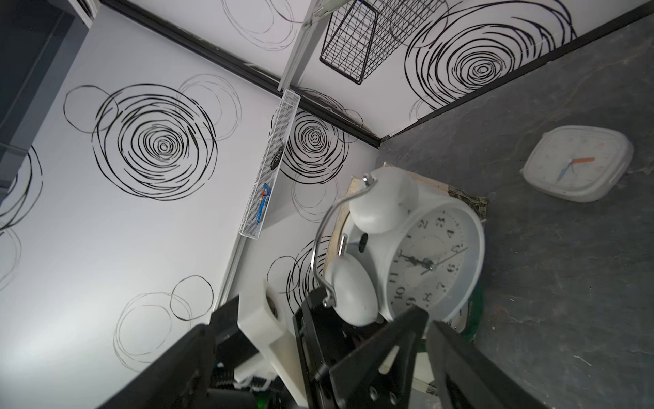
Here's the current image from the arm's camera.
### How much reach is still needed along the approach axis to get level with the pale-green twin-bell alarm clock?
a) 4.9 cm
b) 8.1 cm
b)

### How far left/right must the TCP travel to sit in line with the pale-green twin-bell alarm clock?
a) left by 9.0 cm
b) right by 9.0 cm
b)

